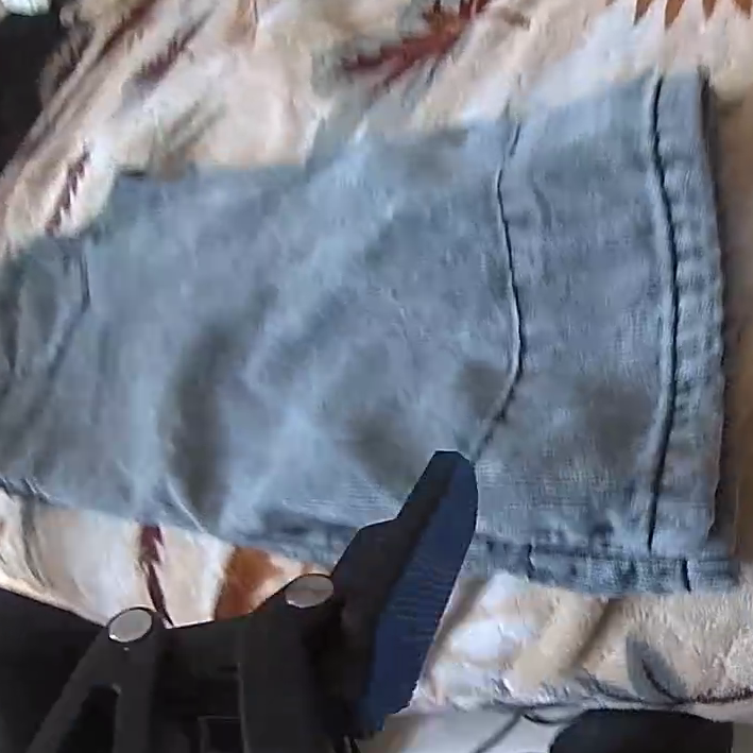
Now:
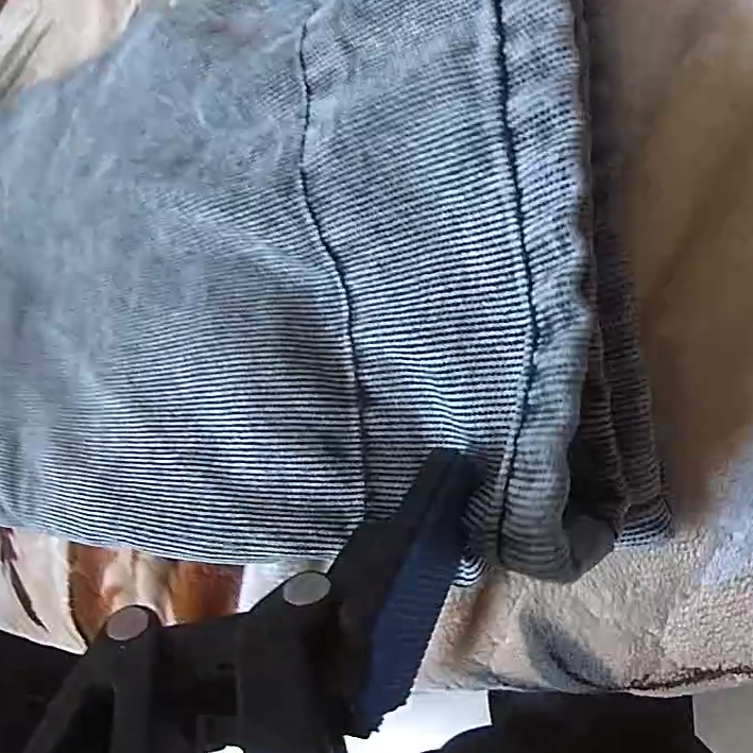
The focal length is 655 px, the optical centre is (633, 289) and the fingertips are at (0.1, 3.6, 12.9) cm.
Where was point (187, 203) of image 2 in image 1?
[394, 292]
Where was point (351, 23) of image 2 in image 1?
[543, 181]
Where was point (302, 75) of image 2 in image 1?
[499, 208]
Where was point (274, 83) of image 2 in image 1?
[470, 205]
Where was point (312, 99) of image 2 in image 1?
[510, 228]
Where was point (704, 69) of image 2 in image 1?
out of view
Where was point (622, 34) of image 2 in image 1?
[744, 232]
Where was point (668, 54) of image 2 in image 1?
out of view
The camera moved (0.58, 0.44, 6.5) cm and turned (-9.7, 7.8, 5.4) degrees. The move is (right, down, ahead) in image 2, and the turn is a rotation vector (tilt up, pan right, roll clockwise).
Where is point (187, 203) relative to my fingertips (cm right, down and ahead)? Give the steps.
Same point in image 1: (394, 292)
Lens distortion: too large to triangulate
Depth: about 14.3 cm
Right of the camera: about -11.8 cm
Down from the camera: about -2.3 cm
From the fingertips = (right, down, depth) - fingertips = (-11.8, -2.3, 14.3) - (0.1, 3.6, 12.9) = (-11.9, -5.9, 1.4) cm
Would closing now pinch that exact spot? no
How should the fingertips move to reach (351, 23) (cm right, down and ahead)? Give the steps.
Same point in image 1: (543, 181)
Lens distortion: too large to triangulate
Depth: about 13.8 cm
Right of the camera: about -6.8 cm
Down from the camera: about -6.4 cm
From the fingertips = (right, down, depth) - fingertips = (-6.8, -6.4, 13.8) - (0.1, 3.6, 12.9) = (-6.9, -10.0, 0.9) cm
Would closing now pinch that exact spot? no
